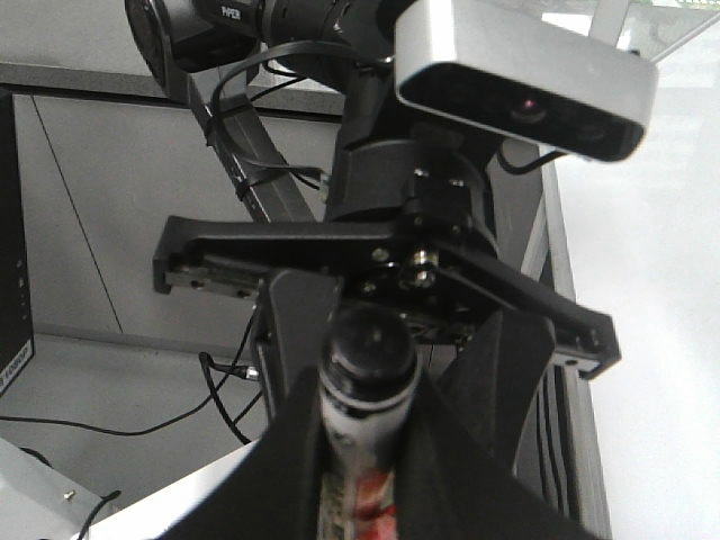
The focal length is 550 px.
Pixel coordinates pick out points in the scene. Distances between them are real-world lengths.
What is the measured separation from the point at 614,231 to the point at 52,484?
61.5 cm

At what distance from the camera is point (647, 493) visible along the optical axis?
14.72 inches

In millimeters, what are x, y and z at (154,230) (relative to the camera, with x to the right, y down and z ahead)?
(-468, -63, 1235)

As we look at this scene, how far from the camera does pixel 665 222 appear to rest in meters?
0.514

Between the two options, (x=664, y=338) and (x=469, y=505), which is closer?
(x=469, y=505)

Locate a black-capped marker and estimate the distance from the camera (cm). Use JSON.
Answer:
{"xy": [366, 349], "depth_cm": 8.0}

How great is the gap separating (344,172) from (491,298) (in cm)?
6.9

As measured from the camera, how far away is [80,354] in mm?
1528

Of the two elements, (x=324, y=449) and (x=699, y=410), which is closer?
(x=324, y=449)

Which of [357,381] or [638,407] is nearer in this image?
[357,381]

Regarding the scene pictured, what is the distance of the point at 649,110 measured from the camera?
5.91 inches

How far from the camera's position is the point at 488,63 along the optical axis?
0.141m

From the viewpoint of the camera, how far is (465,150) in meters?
0.190

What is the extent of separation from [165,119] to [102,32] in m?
0.187

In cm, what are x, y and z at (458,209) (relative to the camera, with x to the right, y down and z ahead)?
(2.9, -1.5, 17.1)

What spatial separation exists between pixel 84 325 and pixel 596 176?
1381mm

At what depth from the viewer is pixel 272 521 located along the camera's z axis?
6.4 centimetres

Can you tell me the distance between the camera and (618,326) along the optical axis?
0.484m
